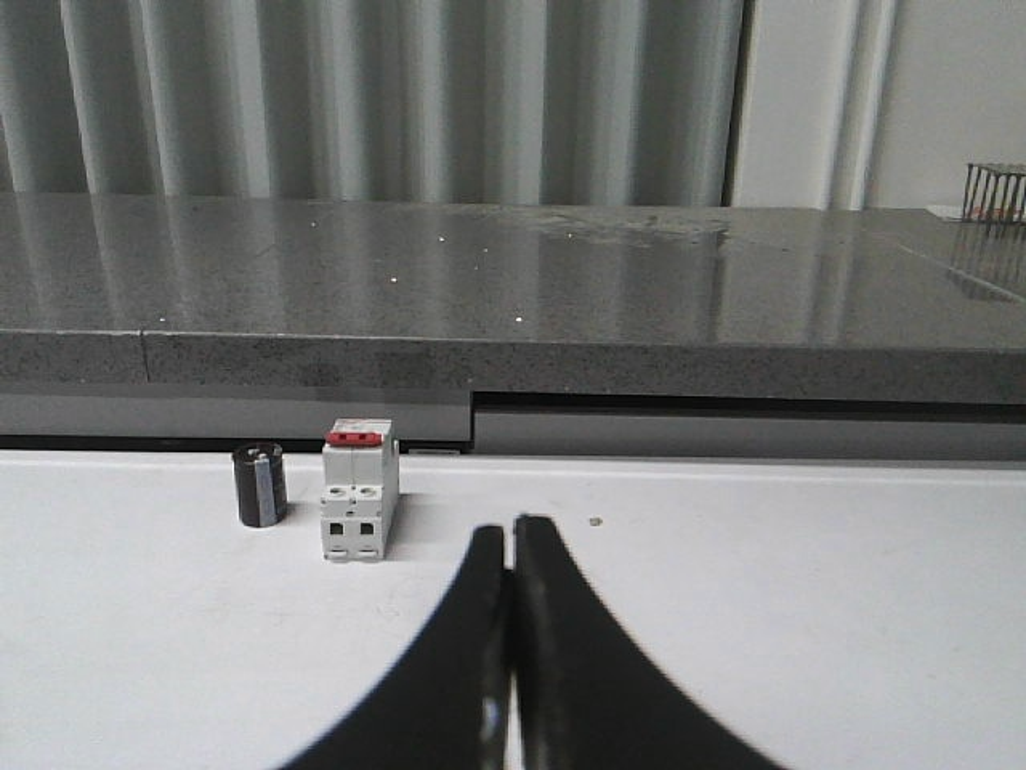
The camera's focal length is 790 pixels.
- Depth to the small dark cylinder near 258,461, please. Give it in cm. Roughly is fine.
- Estimated at 48 cm.
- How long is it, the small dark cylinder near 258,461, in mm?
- About 52 mm.
